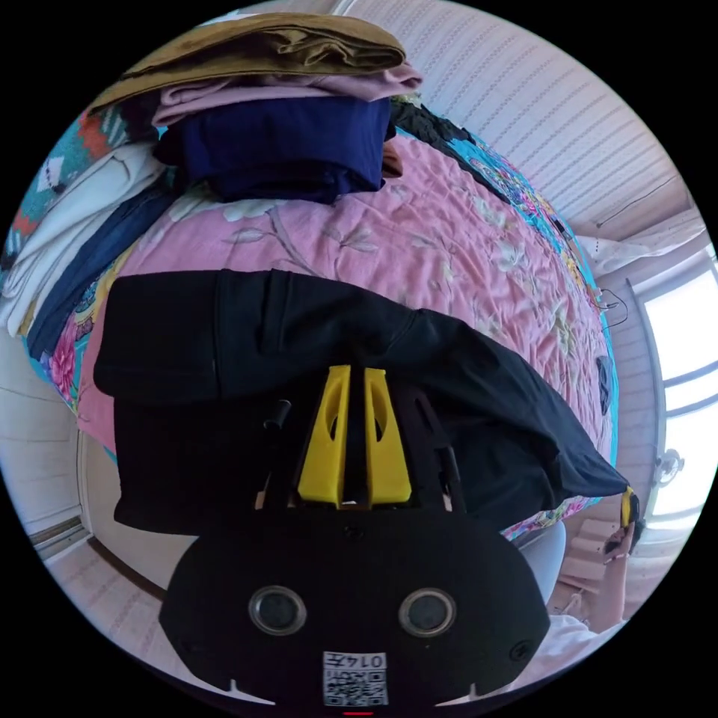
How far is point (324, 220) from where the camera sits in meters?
0.198

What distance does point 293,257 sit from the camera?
6.78 inches

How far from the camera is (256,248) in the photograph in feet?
0.532

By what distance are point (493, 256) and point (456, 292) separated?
171mm

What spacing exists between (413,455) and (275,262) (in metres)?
0.182

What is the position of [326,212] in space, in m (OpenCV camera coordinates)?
(-0.040, -0.178, 0.203)

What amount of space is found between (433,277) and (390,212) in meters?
0.112

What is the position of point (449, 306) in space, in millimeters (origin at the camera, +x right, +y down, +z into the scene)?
(102, -68, 223)

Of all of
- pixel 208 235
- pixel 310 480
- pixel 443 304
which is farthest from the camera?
pixel 443 304

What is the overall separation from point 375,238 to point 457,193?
0.276 metres

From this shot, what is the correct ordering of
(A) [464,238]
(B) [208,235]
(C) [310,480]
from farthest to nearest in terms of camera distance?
(A) [464,238] → (B) [208,235] → (C) [310,480]

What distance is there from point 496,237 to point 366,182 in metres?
0.316

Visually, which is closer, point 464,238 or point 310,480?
point 310,480

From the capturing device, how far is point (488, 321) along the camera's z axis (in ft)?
0.817

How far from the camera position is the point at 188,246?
14.0 centimetres

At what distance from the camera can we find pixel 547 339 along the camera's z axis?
32.7 cm

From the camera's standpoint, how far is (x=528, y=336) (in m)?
0.288

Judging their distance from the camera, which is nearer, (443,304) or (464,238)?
(443,304)

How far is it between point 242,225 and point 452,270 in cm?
24.9

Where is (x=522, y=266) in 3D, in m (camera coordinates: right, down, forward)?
(0.345, -0.212, 0.340)

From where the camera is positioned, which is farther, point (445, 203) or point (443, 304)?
point (445, 203)

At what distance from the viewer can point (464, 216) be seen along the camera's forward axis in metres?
0.291

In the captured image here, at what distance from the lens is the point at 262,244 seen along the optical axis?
0.165 m
